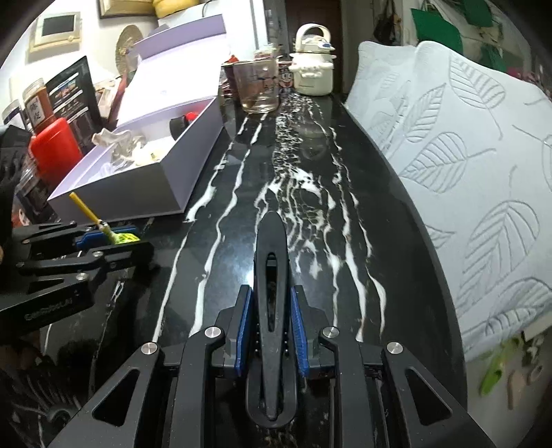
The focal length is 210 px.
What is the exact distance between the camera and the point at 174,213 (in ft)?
0.62

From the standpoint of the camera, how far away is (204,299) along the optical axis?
0.13 metres

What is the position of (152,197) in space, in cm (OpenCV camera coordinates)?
(-11.2, -3.5, 17.5)

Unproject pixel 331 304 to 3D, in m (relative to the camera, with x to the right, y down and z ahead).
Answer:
(0.037, 0.043, 0.124)

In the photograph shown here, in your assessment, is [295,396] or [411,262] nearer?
[295,396]

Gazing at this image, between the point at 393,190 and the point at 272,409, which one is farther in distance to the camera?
the point at 393,190

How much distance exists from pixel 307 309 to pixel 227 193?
146 millimetres

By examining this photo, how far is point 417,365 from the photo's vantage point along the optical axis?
2.02 inches

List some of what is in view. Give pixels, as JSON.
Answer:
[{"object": "red canister", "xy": [55, 148]}]

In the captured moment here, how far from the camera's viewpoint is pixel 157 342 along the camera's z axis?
0.11m

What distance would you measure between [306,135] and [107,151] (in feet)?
1.16

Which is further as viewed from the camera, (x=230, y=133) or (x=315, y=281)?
(x=230, y=133)

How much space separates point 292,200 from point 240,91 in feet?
0.98

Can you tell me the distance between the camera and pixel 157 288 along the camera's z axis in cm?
14.1

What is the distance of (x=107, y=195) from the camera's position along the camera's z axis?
0.552 feet

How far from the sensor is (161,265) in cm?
15.4

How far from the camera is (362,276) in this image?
0.441 feet

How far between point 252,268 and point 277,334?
60 millimetres
